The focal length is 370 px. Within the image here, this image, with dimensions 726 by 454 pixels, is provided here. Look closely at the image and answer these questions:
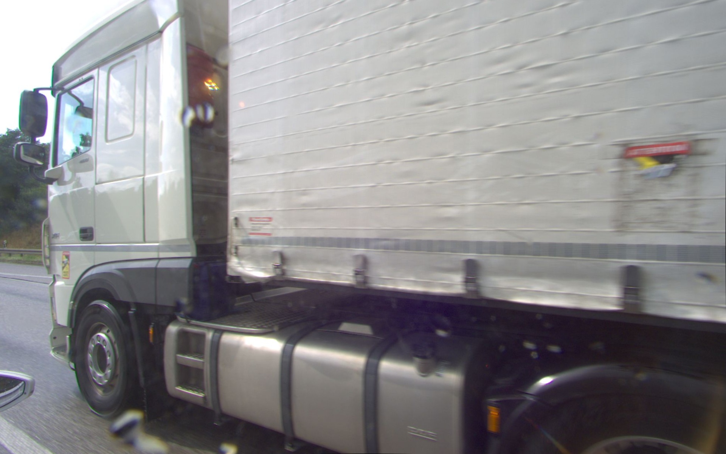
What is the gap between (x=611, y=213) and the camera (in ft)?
4.15

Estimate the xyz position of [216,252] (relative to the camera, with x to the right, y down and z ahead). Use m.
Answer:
(-0.96, 0.11, 2.40)

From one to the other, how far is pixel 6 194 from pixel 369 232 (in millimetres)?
57312

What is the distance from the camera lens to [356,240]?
1808 millimetres

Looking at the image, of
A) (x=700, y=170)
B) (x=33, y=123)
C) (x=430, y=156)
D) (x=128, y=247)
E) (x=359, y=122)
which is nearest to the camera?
(x=700, y=170)

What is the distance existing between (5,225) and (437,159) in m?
55.7

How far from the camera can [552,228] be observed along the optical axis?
4.14 ft

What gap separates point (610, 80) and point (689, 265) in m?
0.62

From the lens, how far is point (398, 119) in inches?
63.3

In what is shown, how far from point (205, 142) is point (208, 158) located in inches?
4.0

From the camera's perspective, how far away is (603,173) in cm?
123

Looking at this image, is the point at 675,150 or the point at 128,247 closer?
the point at 675,150

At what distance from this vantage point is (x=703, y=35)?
1075 mm

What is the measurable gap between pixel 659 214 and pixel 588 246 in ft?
0.73

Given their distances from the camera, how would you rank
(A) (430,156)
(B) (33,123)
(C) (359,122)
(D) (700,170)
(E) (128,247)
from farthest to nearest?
(B) (33,123)
(E) (128,247)
(C) (359,122)
(A) (430,156)
(D) (700,170)

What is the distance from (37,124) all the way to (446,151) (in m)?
3.68

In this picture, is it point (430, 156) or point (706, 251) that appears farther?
point (430, 156)

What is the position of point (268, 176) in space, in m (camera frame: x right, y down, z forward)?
(-0.55, -0.32, 2.14)

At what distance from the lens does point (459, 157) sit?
1497mm

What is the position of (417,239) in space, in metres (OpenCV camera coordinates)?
(0.24, 0.02, 1.63)

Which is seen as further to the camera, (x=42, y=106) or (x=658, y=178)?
(x=42, y=106)

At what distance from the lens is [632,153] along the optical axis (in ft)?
3.98

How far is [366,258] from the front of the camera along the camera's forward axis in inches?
65.8
